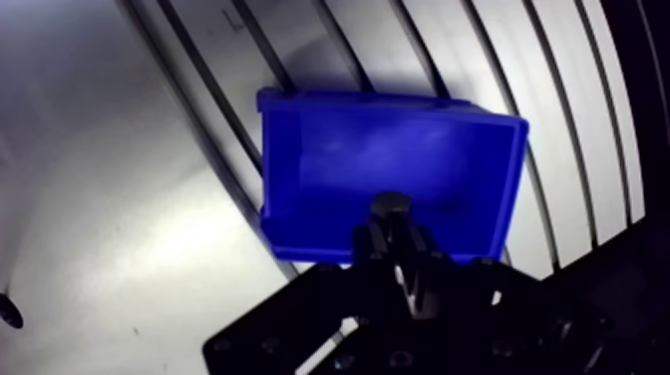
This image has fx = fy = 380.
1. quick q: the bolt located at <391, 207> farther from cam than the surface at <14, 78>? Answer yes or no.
No.
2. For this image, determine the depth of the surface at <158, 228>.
310 millimetres.
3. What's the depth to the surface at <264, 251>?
314 millimetres.
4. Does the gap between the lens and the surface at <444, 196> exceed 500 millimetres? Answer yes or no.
No.
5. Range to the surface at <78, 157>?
287 millimetres.
